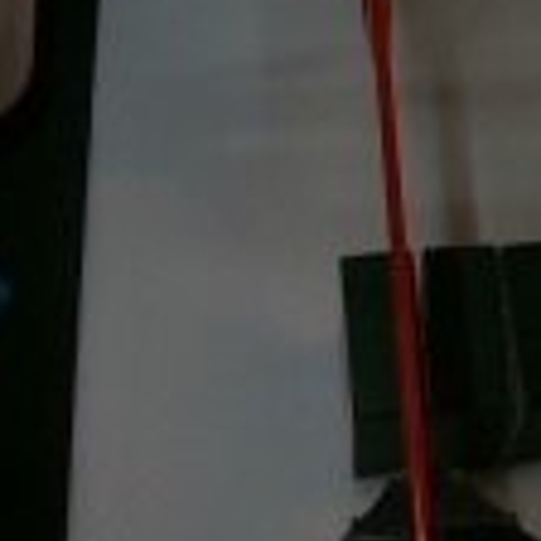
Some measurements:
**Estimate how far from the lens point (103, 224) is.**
About 260 mm.

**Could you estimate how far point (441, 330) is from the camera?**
That's 181 mm.

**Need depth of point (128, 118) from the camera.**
Somewhere near 274 mm.

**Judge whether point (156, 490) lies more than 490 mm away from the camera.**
No

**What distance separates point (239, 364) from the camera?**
Maybe 231 mm.

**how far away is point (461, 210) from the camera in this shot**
Estimated at 242 mm.

